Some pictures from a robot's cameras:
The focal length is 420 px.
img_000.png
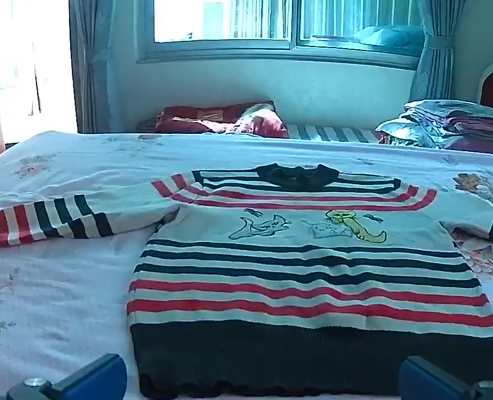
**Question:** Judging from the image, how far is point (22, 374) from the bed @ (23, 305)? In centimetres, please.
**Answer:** In the real scene, point (22, 374) and the bed @ (23, 305) are separated by 11.7 centimetres, point to point.

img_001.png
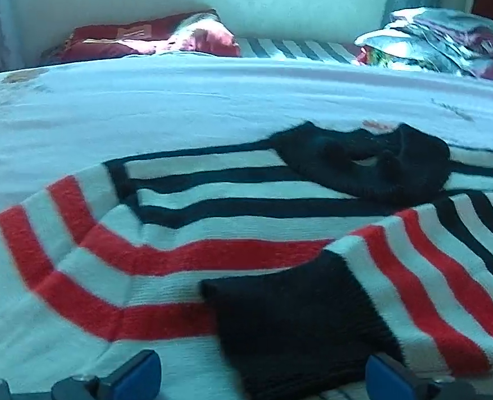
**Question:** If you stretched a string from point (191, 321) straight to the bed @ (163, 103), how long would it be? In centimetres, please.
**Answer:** As the crow flies, point (191, 321) to the bed @ (163, 103) is 26.7 centimetres.

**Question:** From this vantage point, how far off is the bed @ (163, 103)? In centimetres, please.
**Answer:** The bed @ (163, 103) has a depth from the camera of 39.7 centimetres.

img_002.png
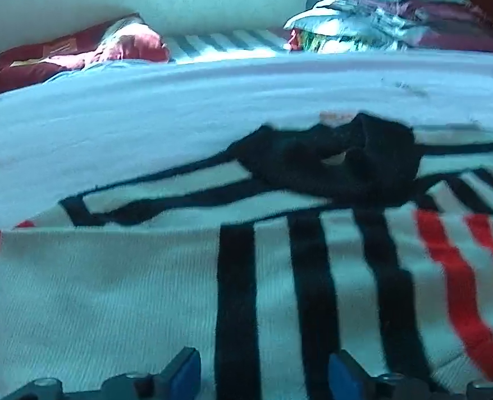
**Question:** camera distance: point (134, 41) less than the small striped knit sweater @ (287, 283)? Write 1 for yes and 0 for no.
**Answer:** 0

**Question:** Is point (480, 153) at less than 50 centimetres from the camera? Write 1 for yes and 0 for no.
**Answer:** 1

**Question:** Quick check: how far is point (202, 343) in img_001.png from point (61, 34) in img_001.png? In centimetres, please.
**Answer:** The distance of point (202, 343) in img_001.png from point (61, 34) in img_001.png is about 187.8 centimetres.

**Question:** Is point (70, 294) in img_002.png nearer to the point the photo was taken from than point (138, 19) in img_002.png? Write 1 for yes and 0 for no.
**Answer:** 1

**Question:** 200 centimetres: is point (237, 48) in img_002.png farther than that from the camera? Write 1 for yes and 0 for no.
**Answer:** 0

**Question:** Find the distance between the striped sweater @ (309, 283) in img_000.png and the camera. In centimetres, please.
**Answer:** Seen from the camera, the striped sweater @ (309, 283) in img_000.png lies at a depth of 49.0 centimetres.

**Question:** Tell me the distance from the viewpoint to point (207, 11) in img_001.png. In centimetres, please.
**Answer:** In camera coordinates, point (207, 11) in img_001.png has a depth of 168.4 centimetres.

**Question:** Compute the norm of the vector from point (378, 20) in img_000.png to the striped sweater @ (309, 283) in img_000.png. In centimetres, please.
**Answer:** A string stretched from point (378, 20) in img_000.png to the striped sweater @ (309, 283) in img_000.png would measure 231.3 centimetres.

